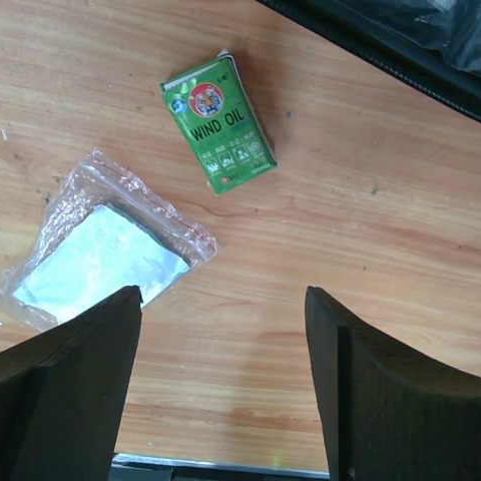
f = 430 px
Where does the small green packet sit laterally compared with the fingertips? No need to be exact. left: 0.01 metres
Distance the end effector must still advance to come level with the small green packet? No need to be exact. approx. 0.09 metres
